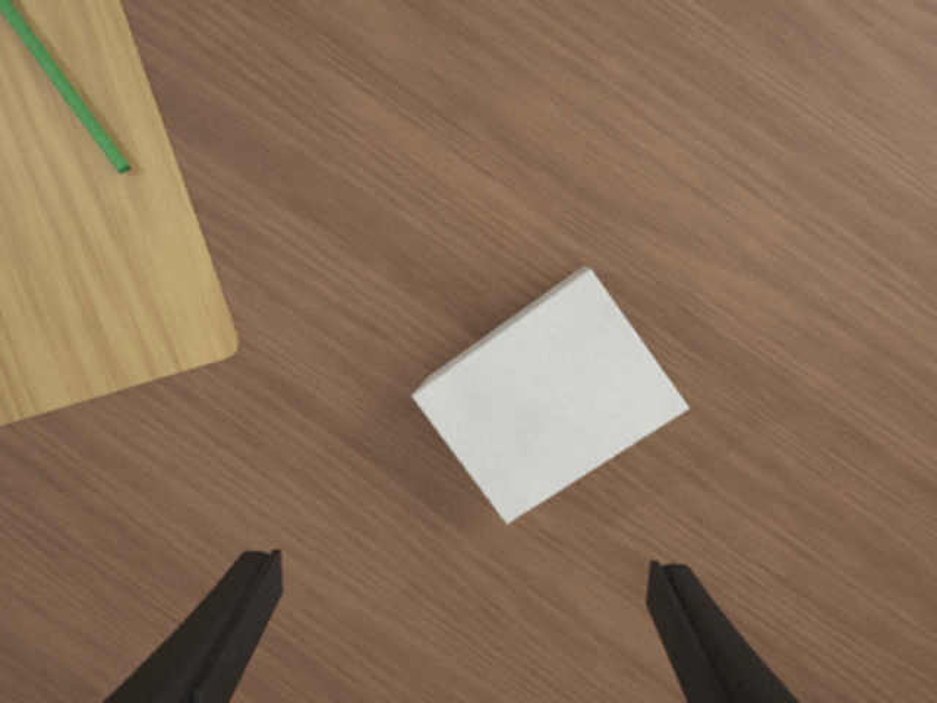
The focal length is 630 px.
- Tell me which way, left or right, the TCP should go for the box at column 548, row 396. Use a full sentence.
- In the photo, the box at column 548, row 396 is found to the right of the gripper.
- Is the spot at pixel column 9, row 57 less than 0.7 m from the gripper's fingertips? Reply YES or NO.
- YES
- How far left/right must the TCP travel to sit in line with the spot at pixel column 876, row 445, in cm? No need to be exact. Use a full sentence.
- Centering the tool tip on the spot at pixel column 876, row 445 calls for a sideways translation of 19 cm to the right.
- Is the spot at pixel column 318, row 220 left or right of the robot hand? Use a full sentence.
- Horizontally, the spot at pixel column 318, row 220 is offset from the gripper to the left.
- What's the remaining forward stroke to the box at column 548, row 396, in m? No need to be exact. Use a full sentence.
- The approach depth from the fingertips to the box at column 548, row 396 is about 0.16 m.
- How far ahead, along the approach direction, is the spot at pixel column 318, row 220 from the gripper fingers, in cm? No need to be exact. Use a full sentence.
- The along-axis distance from the fingertips to the spot at pixel column 318, row 220 works out to 21 cm.
